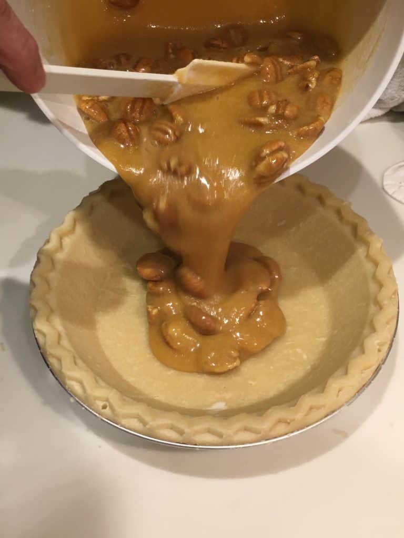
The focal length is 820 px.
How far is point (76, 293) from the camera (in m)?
0.583
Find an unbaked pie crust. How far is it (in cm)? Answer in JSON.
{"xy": [264, 382], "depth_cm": 56.0}
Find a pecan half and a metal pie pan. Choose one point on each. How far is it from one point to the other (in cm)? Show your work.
Pecan half: pixel (271, 161), depth ≈ 47.7 cm
Metal pie pan: pixel (222, 447), depth ≈ 48.6 cm
Offset in the image plane ≈ 17.2 cm
Depth offset = 48.6 - 47.7 = 0.9 cm
Straight-line distance = √(offset in the image plane² + depth offset²) = √(17.2² + 0.9²) = 17.2 cm
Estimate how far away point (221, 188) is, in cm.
48.9
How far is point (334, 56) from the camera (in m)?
0.512
